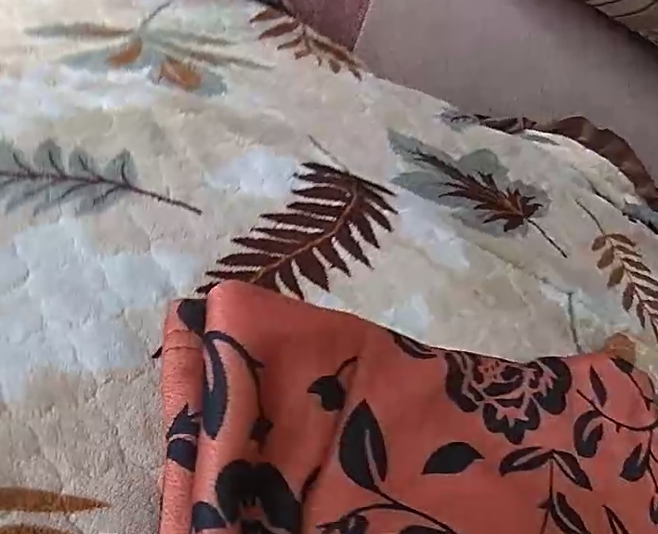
Less than 30cm between the lens and the spot at (492, 385)? Answer yes or no.
Yes.
Less than 40cm between the lens and the spot at (89, 273)? Answer yes or no.
Yes.
Less than 30cm between the lens and the spot at (143, 501)? Answer yes or no.
Yes.
Less than 25cm between the lens and the spot at (6, 331)? Answer yes or no.
Yes.
Less than 51cm between the lens and the spot at (553, 318)? Answer yes or no.
Yes.
Less than 9cm between the lens and the spot at (44, 419)? Answer yes or no.
No.
what depth is the spot at (14, 267) at
About 21.3cm.
